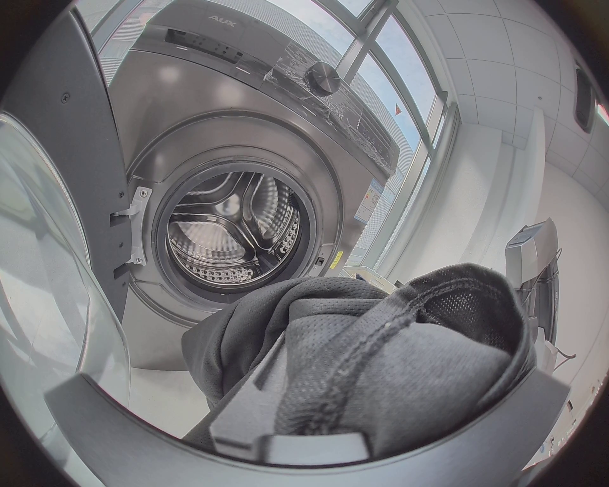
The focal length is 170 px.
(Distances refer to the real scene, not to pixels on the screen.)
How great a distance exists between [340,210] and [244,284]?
0.303 meters

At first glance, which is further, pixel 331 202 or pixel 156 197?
pixel 331 202

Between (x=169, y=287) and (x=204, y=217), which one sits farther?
(x=204, y=217)

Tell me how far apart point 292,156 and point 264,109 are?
0.090 meters

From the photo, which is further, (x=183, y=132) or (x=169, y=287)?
(x=169, y=287)

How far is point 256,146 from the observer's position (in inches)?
8.96

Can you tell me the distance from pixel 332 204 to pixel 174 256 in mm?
355

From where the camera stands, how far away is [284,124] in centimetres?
22.4

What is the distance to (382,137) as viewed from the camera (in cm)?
32.2

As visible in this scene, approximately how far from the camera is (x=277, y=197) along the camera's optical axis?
0.596 metres

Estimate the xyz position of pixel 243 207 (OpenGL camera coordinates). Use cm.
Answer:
(-20.5, 11.9, -52.9)

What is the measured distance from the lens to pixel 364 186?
0.367 meters

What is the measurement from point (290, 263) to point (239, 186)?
0.987 feet

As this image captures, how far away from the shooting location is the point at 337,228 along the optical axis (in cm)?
39.1

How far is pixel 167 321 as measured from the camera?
0.867 feet

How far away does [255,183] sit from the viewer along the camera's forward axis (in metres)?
0.522

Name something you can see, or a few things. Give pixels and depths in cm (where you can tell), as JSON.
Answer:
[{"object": "drum", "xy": [232, 228], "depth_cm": 55.0}, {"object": "cloth", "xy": [380, 368]}]

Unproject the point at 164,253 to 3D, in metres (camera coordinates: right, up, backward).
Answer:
(-0.231, -0.018, -0.223)
